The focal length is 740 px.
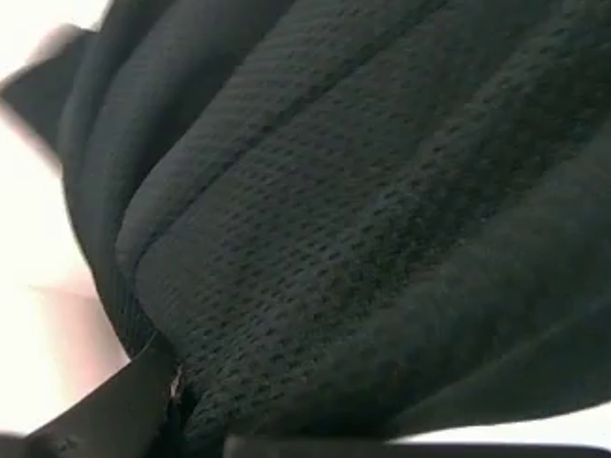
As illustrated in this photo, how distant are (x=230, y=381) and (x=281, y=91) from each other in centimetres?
3.9

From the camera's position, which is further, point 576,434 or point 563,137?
point 576,434

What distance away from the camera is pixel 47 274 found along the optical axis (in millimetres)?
687

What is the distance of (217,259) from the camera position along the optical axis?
10.1 centimetres

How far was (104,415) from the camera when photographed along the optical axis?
0.082m

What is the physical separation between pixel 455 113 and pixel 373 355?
3.0cm

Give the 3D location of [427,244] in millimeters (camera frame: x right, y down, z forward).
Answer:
(14, 2, 89)

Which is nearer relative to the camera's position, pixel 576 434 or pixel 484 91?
pixel 484 91

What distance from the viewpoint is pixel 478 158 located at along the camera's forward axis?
8.7 cm

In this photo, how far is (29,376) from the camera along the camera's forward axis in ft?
2.074

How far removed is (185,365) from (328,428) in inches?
1.06

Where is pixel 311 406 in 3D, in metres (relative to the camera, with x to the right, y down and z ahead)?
(0.001, 0.020, 0.084)

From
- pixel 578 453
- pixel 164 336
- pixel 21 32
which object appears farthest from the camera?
pixel 21 32

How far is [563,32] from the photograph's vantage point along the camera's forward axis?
3.32 inches

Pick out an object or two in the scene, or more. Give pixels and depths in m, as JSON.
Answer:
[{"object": "shorts", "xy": [442, 134], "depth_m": 0.089}]

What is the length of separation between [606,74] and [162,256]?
0.209ft

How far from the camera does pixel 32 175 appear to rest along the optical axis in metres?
0.559

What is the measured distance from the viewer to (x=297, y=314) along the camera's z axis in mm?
91
